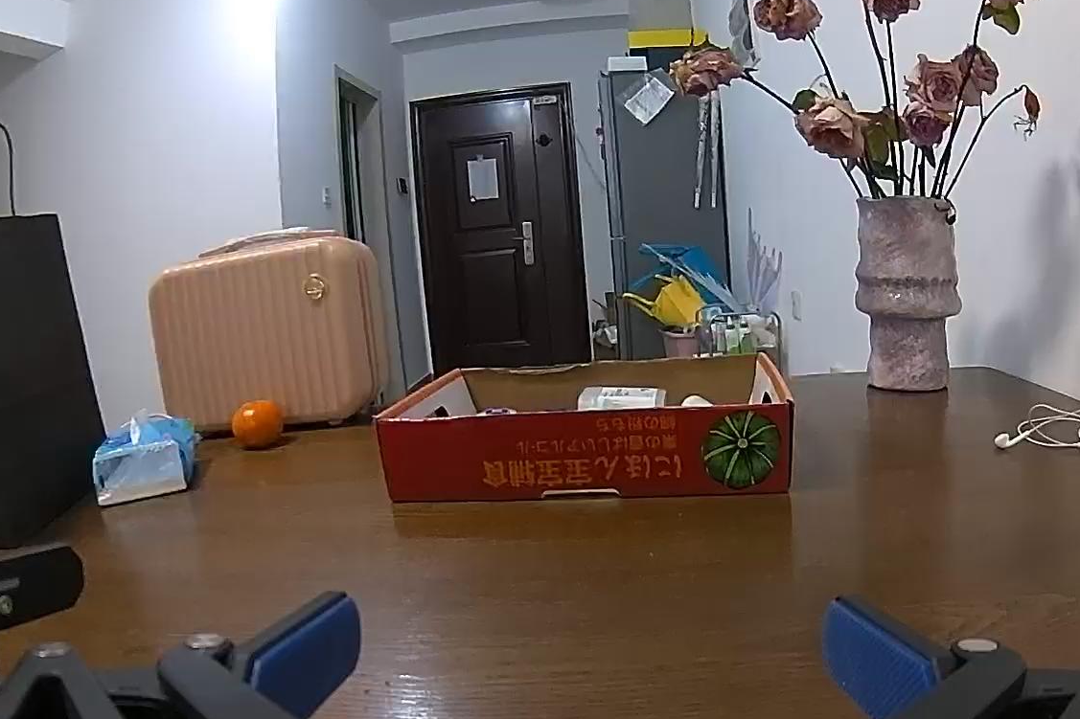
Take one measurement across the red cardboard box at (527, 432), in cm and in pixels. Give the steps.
True span ≈ 32.5 cm
Edges: (378, 439), (792, 422)
Span in pixels = sqrt((792 - 378)^2 + (439 - 422)^2) = 414 px
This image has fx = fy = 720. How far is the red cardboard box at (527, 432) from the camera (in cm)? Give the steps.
Depth = focal length * true span / span in pixels = 720 * 32.5 / 414 = 56.5 cm
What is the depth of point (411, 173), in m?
4.941
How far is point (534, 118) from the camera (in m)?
4.857
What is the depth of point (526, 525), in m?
0.518
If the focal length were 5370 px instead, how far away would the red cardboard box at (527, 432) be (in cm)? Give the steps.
Depth = focal length * true span / span in pixels = 5370 * 32.5 / 414 = 421.6 cm
